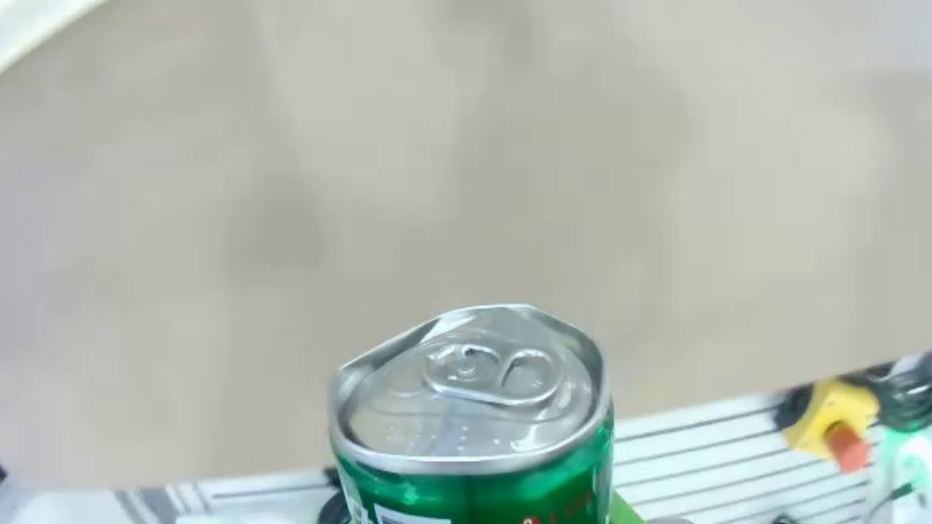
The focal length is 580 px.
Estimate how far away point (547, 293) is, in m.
0.34
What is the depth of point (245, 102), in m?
0.29
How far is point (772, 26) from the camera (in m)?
0.26
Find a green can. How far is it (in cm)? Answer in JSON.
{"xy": [478, 507], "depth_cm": 8.4}
